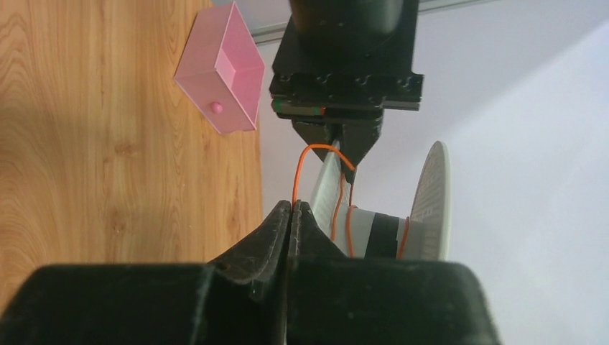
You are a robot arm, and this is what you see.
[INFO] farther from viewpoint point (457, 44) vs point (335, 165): point (457, 44)
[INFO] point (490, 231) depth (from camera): 629 mm
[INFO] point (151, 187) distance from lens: 402 mm
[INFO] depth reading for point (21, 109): 262 mm
